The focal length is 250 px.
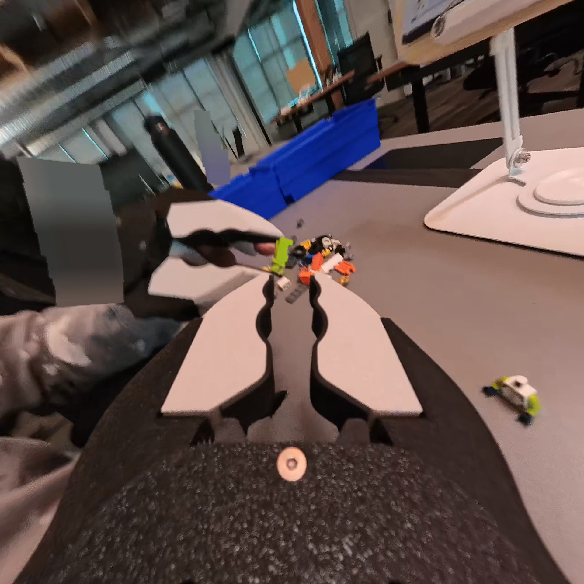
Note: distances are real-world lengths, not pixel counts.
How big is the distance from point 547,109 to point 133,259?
2895mm

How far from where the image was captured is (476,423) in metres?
0.06

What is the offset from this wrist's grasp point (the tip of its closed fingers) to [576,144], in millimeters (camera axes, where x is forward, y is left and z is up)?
(138, -328, 161)

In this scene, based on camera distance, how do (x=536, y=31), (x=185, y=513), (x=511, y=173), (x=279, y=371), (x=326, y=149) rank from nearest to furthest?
(x=185, y=513), (x=279, y=371), (x=511, y=173), (x=326, y=149), (x=536, y=31)

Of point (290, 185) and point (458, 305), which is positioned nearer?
point (458, 305)

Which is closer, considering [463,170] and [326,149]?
[463,170]

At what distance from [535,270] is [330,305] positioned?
0.670 feet

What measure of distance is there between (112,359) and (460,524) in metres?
0.35

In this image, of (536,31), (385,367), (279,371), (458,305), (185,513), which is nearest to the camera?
(185,513)

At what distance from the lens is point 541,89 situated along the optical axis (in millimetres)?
1987

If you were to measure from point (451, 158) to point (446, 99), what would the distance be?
13.350ft

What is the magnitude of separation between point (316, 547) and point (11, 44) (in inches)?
234.91

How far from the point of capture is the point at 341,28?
182.04 inches

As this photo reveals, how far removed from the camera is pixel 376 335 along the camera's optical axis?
0.284 ft

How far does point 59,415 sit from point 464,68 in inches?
235.46

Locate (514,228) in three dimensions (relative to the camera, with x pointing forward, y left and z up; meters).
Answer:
(0.231, -0.210, 0.060)

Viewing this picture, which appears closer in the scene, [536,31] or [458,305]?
[458,305]

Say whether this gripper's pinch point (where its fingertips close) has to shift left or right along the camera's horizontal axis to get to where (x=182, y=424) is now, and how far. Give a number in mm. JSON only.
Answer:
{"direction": "left", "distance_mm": 27}

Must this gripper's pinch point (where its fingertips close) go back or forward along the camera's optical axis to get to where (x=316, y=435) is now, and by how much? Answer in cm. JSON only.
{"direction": "forward", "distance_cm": 3.9}

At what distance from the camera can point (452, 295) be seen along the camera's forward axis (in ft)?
0.70

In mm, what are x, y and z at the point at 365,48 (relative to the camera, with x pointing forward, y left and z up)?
(3301, -994, 3284)

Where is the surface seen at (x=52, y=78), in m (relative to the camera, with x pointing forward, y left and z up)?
(3.778, 3.693, 3.285)

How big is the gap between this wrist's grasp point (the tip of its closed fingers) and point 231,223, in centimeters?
5.5

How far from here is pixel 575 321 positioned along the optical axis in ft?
0.52

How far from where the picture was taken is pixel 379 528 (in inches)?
1.63

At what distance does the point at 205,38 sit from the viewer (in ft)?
15.82

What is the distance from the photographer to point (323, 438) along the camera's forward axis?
0.586 ft
